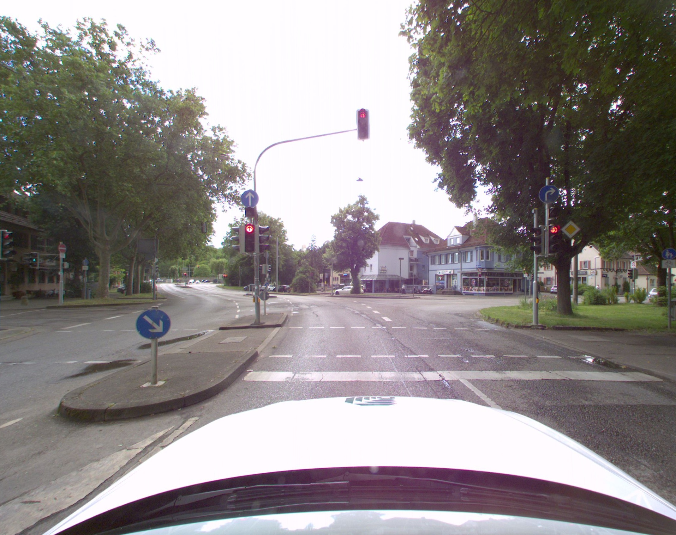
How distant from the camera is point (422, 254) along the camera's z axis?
60.1 metres

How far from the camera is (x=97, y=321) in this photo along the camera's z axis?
14228mm

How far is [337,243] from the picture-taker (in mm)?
35674

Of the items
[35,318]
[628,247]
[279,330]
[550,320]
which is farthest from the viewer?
[628,247]

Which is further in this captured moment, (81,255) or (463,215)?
(81,255)

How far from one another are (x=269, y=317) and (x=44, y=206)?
27.2 meters

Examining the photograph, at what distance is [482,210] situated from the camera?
16.4 m

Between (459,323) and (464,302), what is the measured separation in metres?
16.0

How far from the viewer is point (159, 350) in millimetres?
7689

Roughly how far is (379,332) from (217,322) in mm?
6876

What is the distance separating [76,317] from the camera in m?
16.0

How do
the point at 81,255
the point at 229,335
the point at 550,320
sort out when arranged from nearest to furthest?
the point at 229,335 < the point at 550,320 < the point at 81,255

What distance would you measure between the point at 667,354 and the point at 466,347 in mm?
4107

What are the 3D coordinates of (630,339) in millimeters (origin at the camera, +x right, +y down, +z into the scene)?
(8170, 1979, 7747)

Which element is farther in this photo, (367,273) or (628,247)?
(367,273)

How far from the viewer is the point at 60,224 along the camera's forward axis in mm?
28286

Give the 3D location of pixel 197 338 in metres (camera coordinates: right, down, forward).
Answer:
(-3.96, 2.00, 9.07)

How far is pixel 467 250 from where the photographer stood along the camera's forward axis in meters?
44.7

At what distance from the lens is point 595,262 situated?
153 ft

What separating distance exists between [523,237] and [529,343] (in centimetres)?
779

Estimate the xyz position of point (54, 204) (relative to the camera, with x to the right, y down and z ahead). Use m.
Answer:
(-21.59, -4.69, 25.94)

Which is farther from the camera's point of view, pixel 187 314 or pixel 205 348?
pixel 187 314

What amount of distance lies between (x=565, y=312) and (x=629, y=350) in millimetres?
8125
